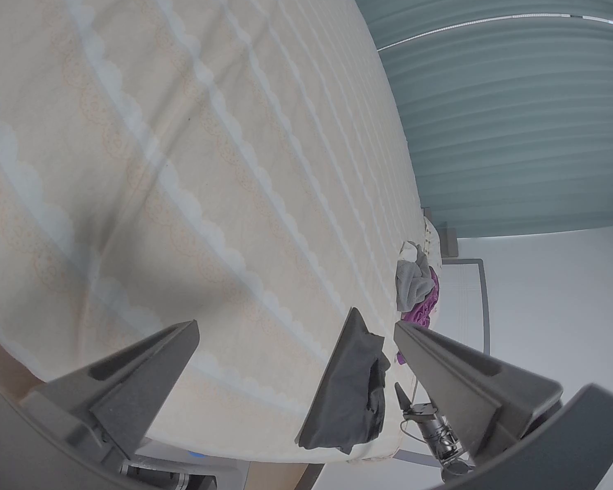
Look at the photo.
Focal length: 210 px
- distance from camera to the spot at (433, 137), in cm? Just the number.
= 130
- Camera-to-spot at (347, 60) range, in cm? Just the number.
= 41
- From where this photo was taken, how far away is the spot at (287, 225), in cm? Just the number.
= 22
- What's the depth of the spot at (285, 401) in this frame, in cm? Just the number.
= 22
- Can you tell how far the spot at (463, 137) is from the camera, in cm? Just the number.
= 119
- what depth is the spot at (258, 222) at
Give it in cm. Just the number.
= 19
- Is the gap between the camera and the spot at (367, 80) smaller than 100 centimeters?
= Yes
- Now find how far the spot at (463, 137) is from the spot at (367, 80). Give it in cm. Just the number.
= 113
